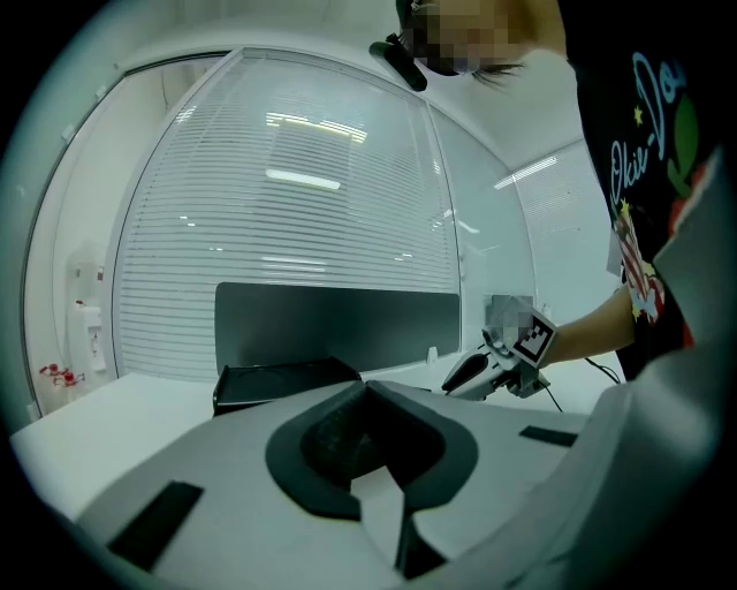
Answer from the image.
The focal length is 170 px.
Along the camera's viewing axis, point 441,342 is 58.6 cm out.
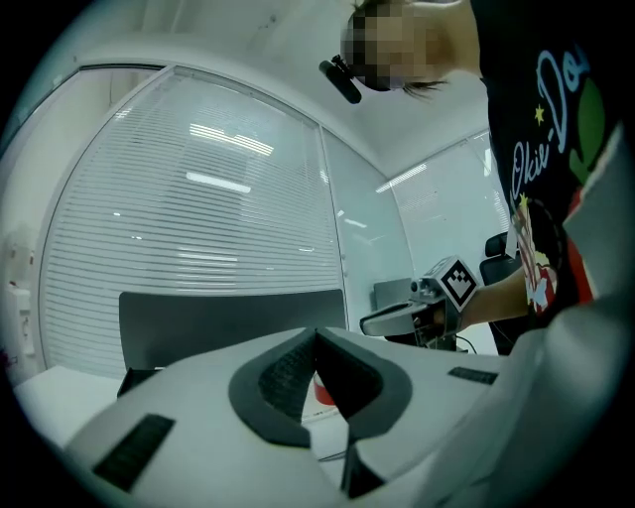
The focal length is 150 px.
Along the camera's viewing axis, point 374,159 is 159.0 cm out.
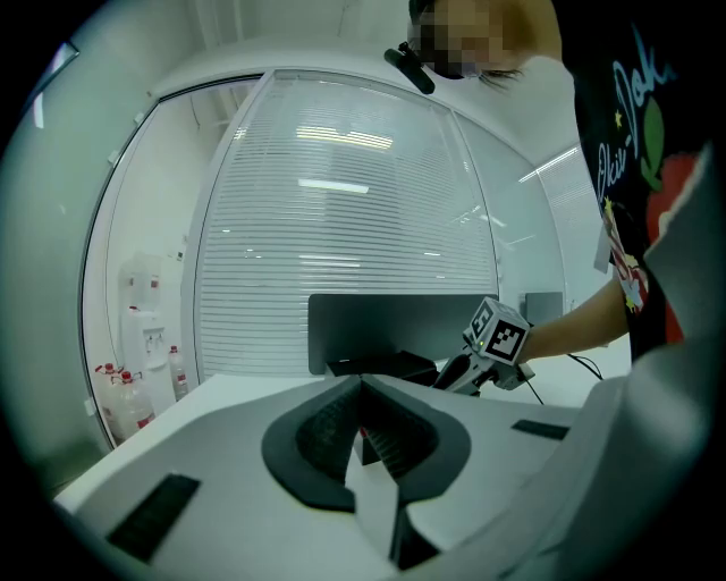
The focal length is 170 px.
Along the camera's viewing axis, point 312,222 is 54.9 cm out.
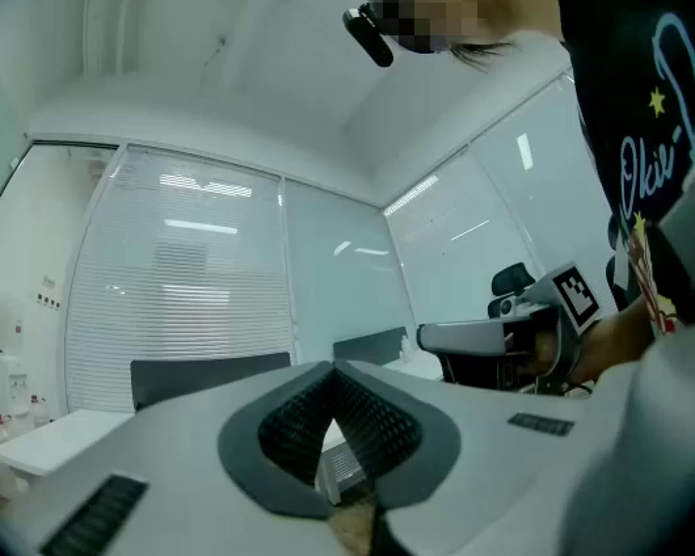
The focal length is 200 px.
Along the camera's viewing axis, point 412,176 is 188.5 cm out.
